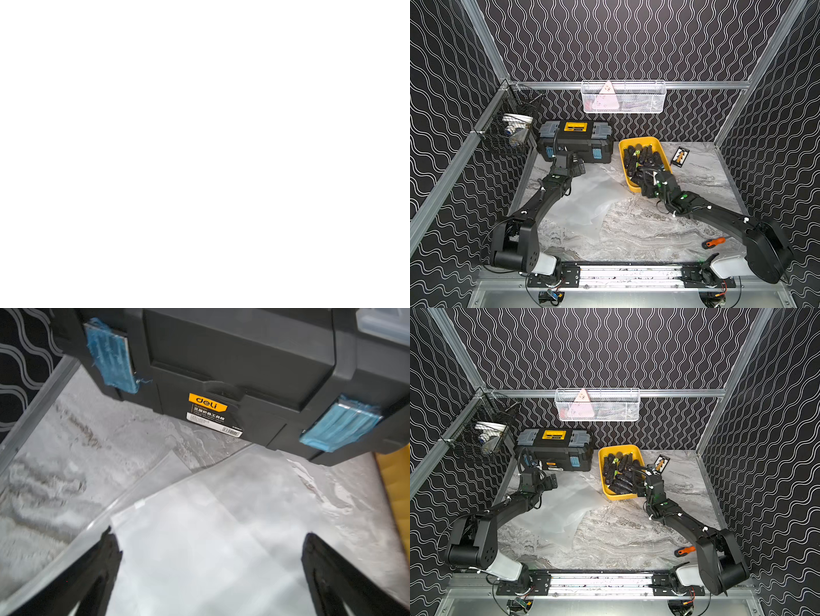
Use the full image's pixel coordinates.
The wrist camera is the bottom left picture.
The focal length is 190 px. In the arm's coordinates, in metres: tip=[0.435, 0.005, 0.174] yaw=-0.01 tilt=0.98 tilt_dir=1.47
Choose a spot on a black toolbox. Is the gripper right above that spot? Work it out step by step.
Black toolbox: at (237, 348)
Where the gripper would land: (193, 548)
Error right in the picture ~ 0.024 m
Error up in the picture ~ 0.139 m
Picture right, in the arm's axes = (cos(yaw), sin(yaw)) = (cos(-0.01), sin(-0.01)) = (1.000, -0.010)
Picture up, in the arm's axes = (-sin(yaw), cos(yaw)) = (0.010, 1.000)
Move = error right * picture right + error up * picture up = 0.024 * (1.000, -0.010) + 0.139 * (0.010, 1.000) = (0.025, 0.139) m
Target = tip + move = (0.435, 0.005) + (0.025, 0.139) = (0.460, 0.144) m
Distance to move = sqrt(0.025**2 + 0.139**2) = 0.141 m
Lined up (within 0.02 m)? 0.141 >= 0.02, so no
